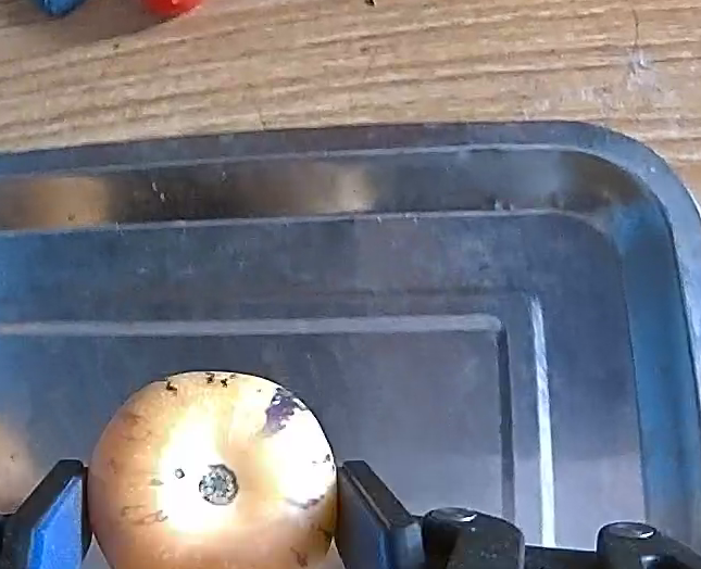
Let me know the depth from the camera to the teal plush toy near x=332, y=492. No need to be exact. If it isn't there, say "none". none
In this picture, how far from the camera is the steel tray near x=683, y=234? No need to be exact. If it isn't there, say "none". 19 cm, roughly.
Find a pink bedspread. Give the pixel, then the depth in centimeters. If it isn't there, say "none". none
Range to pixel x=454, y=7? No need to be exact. It's about 26 cm away.
